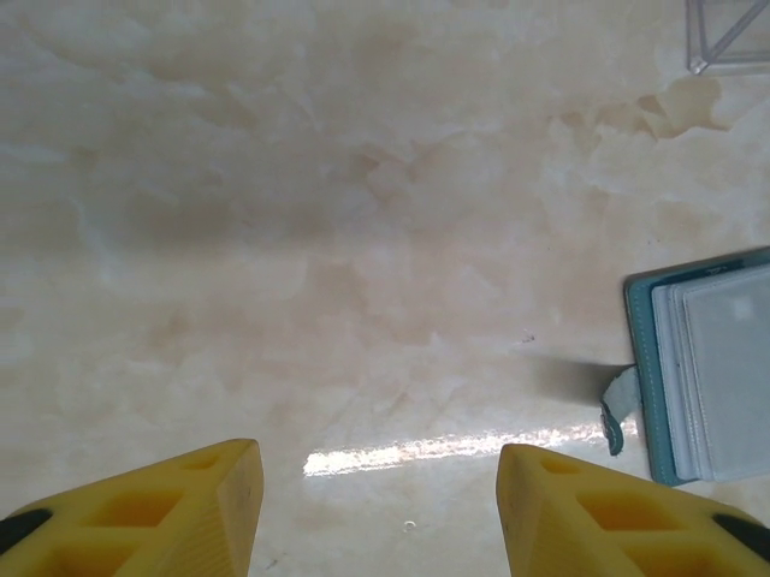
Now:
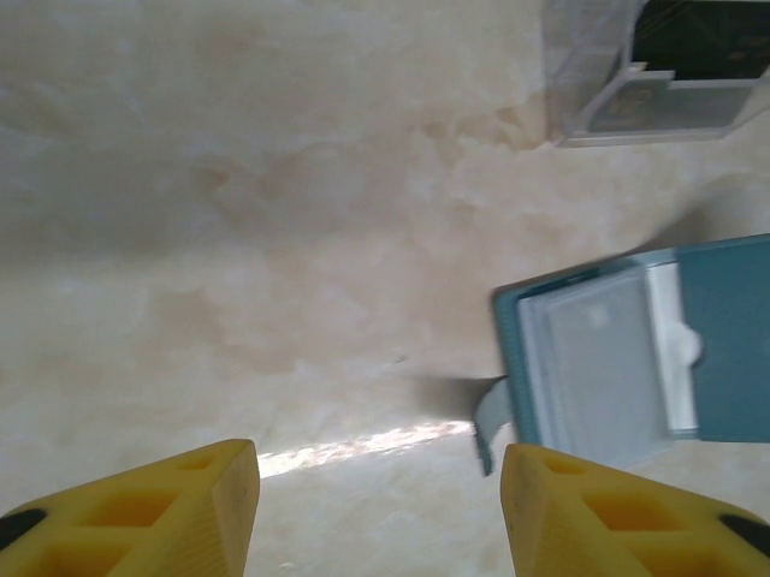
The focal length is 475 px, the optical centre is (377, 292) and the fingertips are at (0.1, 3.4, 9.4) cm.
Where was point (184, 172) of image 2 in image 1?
[343, 159]
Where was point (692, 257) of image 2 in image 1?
out of view
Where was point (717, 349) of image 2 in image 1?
out of view
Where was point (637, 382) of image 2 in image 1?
out of view
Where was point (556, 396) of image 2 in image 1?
[690, 388]
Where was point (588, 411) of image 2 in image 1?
[726, 407]
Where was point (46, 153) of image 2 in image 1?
[233, 143]
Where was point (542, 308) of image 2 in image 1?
[678, 297]
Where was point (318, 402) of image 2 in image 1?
[448, 373]
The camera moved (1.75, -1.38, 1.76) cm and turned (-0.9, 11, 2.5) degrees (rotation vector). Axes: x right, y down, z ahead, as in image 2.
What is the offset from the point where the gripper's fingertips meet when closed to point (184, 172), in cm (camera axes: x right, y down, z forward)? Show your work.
Match in image 1: (343, 159)
Lens distortion: small
Without the rotation = (343, 159) rotated by (0.9, -11, -2.5) degrees = (242, 150)
Shift in x = 242 - 184 = 58 px
Pixels from centre = 242 - 377 = -135 px
Depth = (focal length × move right - pixels from centre × move ahead) / shift = (475 × 1.75 - (-135) × 1.76) / 58 = (831.25 - (-237.6)) / 58 = 1068.85 / 58 = 18.4 cm
Right of the camera = (x - centre x) × depth / focal length = (184 - 377) × 18.4 / 475 = -7.5 cm
Down from the camera = (y - centre y) × depth / focal length = (172 - 292) × 18.4 / 475 = -4.6 cm
Offset = (right, down, depth) - fingertips = (-7.5, -4.6, 18.4) - (0.1, 3.4, 9.4) = (-7.6, -8.0, 9.0) cm
Would closing now pinch that exact spot? no
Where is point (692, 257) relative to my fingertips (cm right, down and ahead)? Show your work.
Match in image 1: out of view, so can't triangulate
Depth by eye ≈ 22.8 cm
Right of the camera ≈ 15.3 cm
Down from the camera ≈ -1.7 cm
Offset = (right, down, depth) - fingertips = (15.3, -1.7, 22.8) - (0.1, 3.4, 9.4) = (15.2, -5.1, 13.4) cm
Would closing now pinch that exact spot? no
